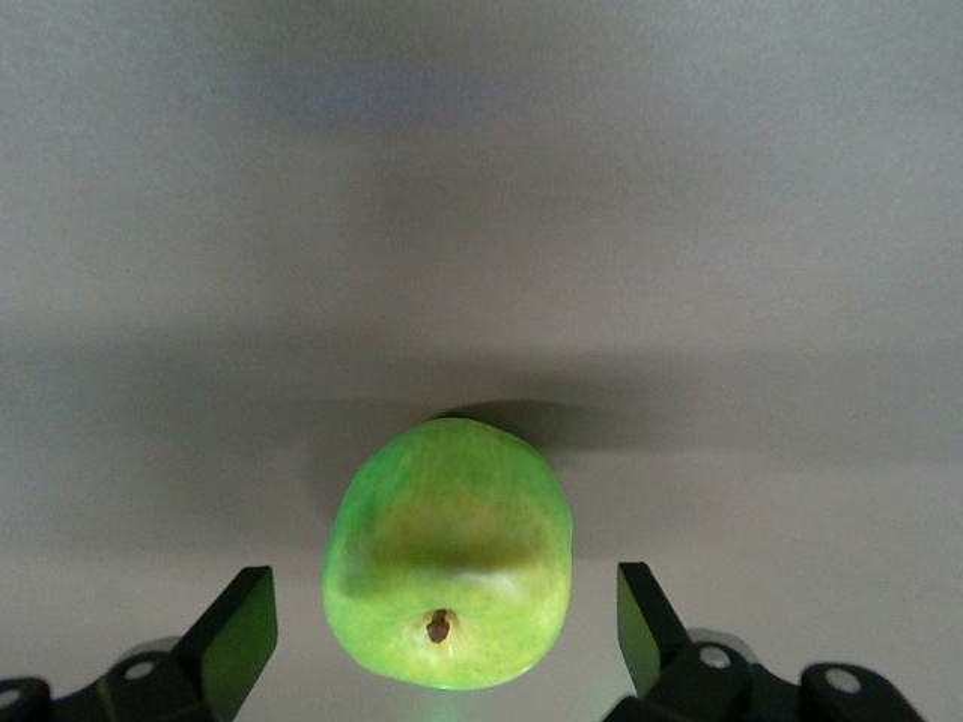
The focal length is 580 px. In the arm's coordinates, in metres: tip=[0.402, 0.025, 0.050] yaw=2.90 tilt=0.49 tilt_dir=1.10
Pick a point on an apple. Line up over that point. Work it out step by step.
Apple: at (447, 555)
Going straight down, the gripper lands at: (446, 575)
Offset right in the picture ≈ 0.002 m
Offset up in the picture ≈ 0.014 m
Picture right, in the arm's axes = (cos(yaw), sin(yaw)) = (cos(2.90), sin(2.90)) = (-0.971, 0.239)
Picture up, in the arm's axes = (-sin(yaw), cos(yaw)) = (-0.239, -0.971)
Move = offset right × picture right + offset up × picture up = 0.002 × (-0.971, 0.239) + 0.014 × (-0.239, -0.971) = (-0.005, -0.013) m
Goal = tip + move = (0.402, 0.025) + (-0.005, -0.013) = (0.397, 0.012) m
Length of the move = √((-0.005)² + (-0.013)²) = 0.014 m
Lined up before the move (within 0.02 m)? 0.014 < 0.02, so yes
